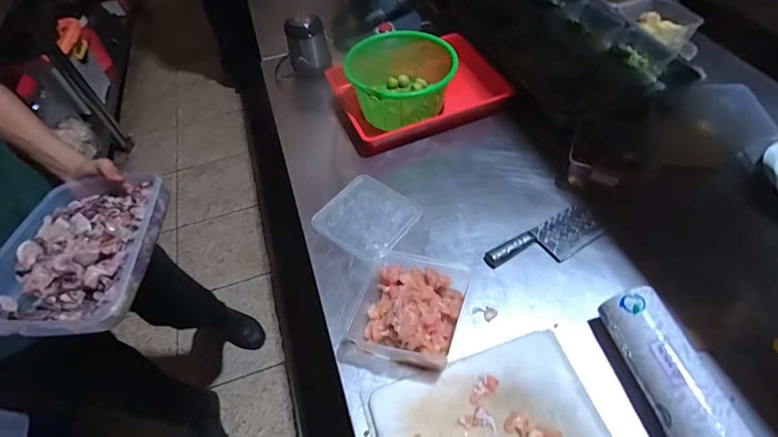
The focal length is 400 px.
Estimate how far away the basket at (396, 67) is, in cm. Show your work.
Edges: (342, 69), (457, 69)
Real size ≈ 27.8 cm
Apparent size = 457 - 342 = 115 px
Distance = focal length × real size / apparent size = 400 × 27.8 / 115 = 96.7 cm
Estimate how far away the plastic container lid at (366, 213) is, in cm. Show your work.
Edges: (392, 189), (338, 247)
Real size ≈ 16.1 cm
Apparent size = √((392 - 338)² + (247 - 189)²) = 79 px
Distance = focal length × real size / apparent size = 400 × 16.1 / 79 = 81.5 cm
